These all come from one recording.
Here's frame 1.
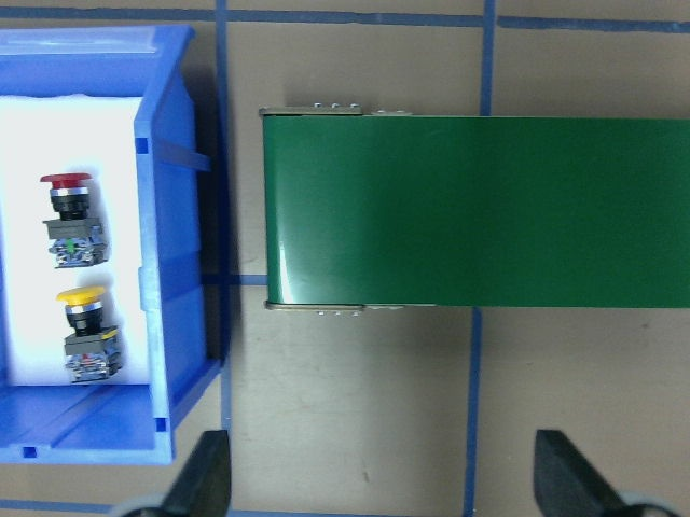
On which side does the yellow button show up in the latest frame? left
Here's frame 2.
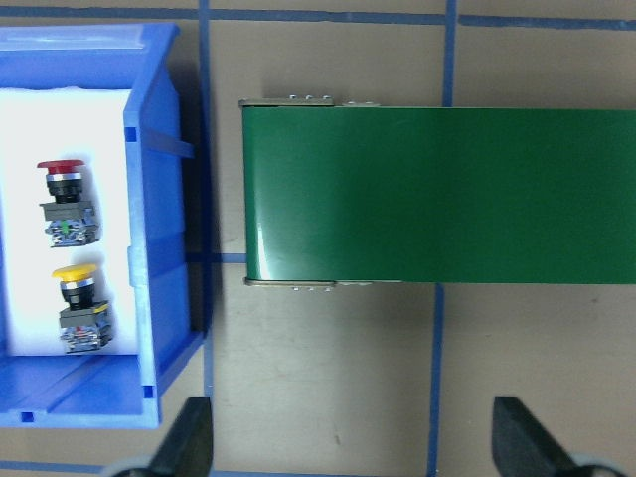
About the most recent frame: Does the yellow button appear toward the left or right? left
